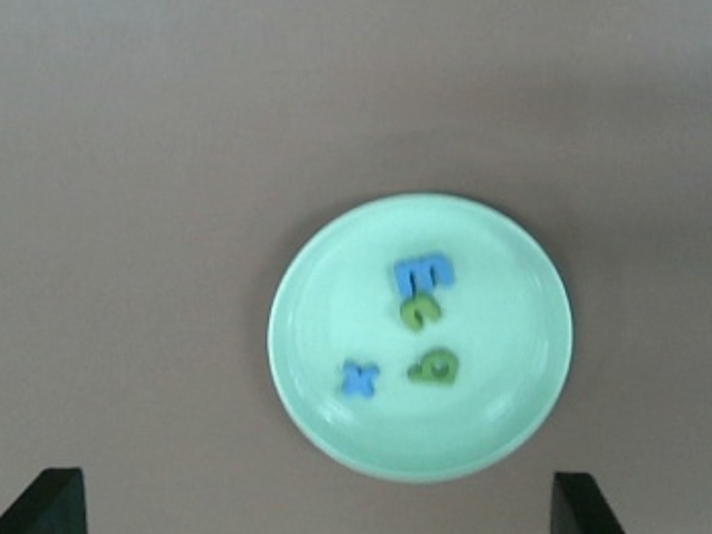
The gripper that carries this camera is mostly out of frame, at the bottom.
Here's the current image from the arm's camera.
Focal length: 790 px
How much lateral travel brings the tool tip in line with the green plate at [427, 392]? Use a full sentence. Laterally, the green plate lies away from the gripper tips by 5.1 cm right.
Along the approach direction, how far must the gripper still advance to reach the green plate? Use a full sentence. In the gripper's forward direction, the gap from the tips to the green plate measures 38.2 cm.
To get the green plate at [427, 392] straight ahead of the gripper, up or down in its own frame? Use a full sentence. In the gripper's frame, pointing straight at the green plate at [427, 392] requires the gripper to move down.
